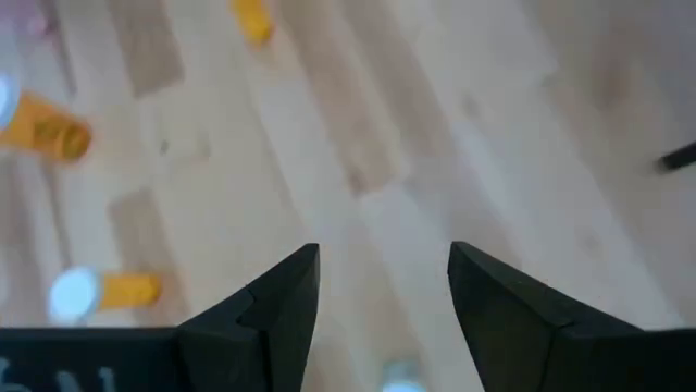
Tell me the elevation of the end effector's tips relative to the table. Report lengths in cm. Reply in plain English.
I'd estimate 13.0cm.
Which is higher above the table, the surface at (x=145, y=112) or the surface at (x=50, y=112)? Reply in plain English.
It's the surface at (x=50, y=112).
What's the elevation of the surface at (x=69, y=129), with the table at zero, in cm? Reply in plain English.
It's 1.8cm up.
